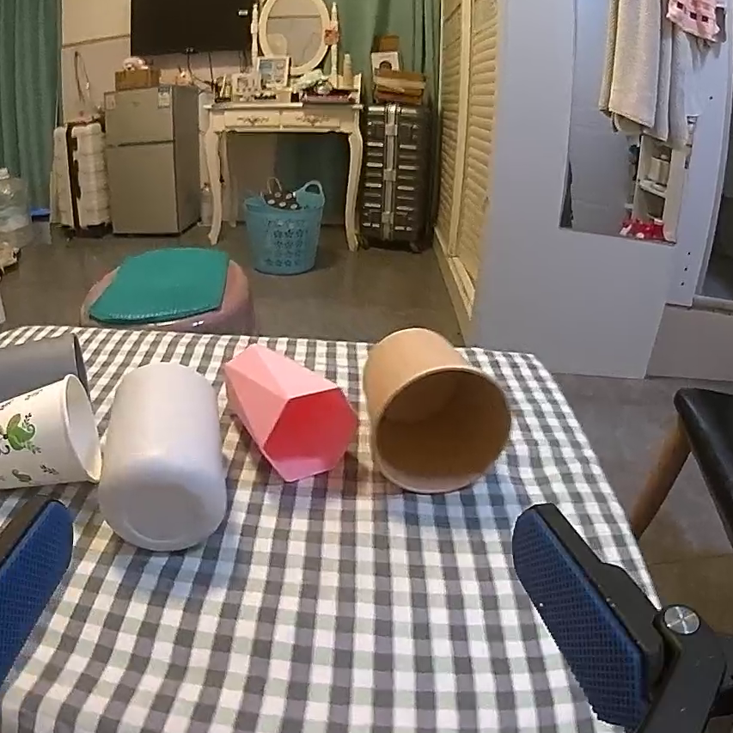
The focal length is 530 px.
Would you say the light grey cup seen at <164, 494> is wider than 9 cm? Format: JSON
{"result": false}

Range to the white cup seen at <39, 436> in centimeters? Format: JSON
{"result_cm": 28.5}

